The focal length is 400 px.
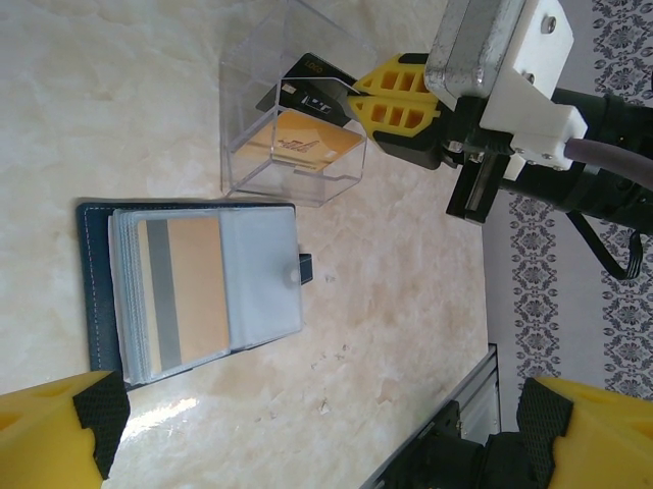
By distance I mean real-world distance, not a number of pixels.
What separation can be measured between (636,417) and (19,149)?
240 millimetres

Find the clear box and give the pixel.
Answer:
(291,122)

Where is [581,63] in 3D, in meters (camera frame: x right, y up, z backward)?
(0.406, 0.287, -0.617)

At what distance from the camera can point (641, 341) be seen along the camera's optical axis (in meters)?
0.608

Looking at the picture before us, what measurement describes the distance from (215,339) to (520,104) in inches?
8.20

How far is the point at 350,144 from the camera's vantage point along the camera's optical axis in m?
0.305

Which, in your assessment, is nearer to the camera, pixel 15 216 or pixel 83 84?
pixel 15 216

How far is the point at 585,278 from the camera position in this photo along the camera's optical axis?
2.114ft

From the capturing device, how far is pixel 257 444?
0.296 meters

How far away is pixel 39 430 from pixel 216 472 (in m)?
0.235

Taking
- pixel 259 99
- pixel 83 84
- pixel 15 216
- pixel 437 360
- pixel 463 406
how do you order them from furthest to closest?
pixel 463 406 > pixel 437 360 > pixel 259 99 > pixel 83 84 > pixel 15 216

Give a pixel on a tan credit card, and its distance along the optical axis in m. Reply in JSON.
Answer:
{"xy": [194, 285], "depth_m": 0.242}

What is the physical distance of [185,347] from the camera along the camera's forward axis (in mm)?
236

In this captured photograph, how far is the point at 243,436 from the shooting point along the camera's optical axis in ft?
0.937

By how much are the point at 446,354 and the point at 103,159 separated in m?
0.503

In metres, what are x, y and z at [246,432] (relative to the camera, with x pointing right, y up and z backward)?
(-0.053, -0.133, -0.287)

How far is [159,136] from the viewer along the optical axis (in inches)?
9.46

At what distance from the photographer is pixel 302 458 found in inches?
13.10

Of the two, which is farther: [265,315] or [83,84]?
[265,315]
